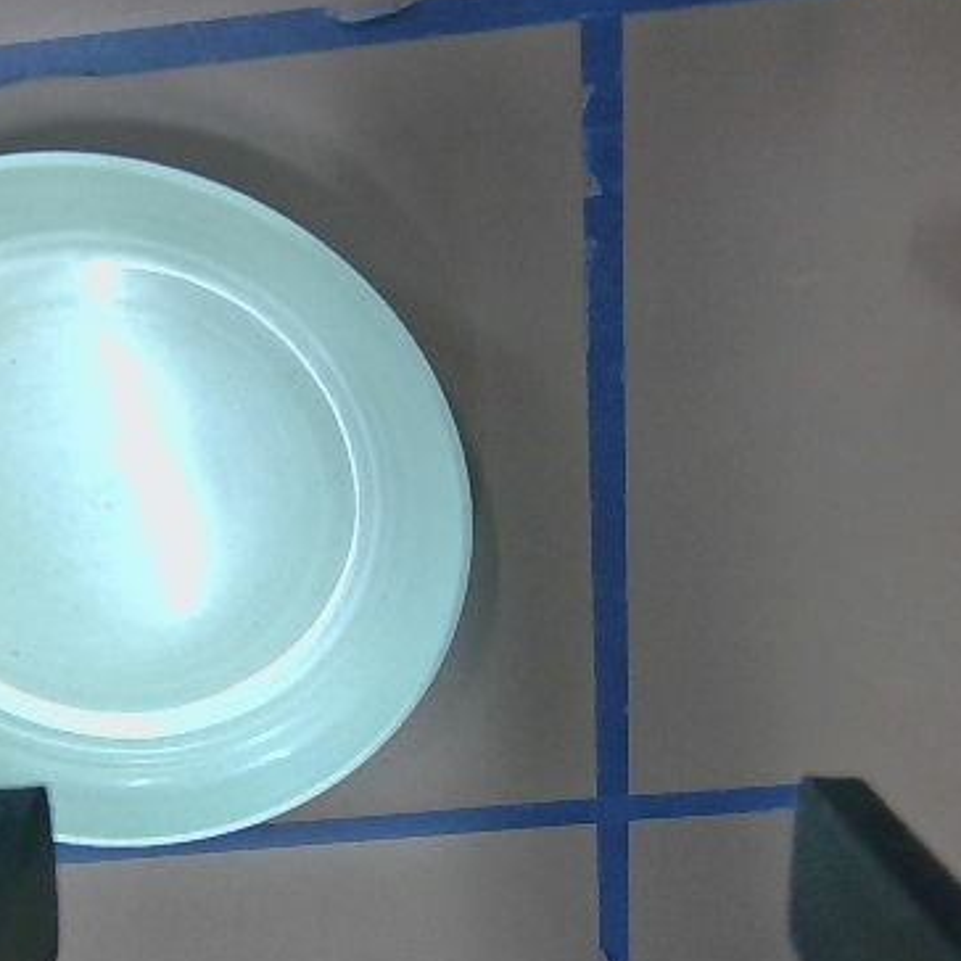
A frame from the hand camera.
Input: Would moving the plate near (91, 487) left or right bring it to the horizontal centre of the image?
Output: right
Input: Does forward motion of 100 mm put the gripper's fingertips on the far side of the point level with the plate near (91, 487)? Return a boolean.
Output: false
